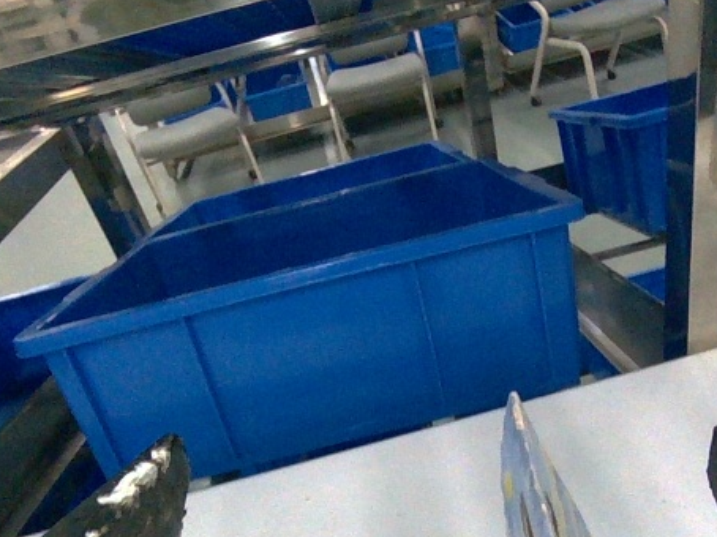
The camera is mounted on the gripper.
Input: How far into the scene is the point at (690, 231), counting from the camera?
Output: roughly 43.1 cm
Input: What is the distance between the camera and the point at (623, 324)?
Output: roughly 64.9 cm
Input: Find out if the point at (155, 250) is farther than 38 cm from the camera
Output: yes
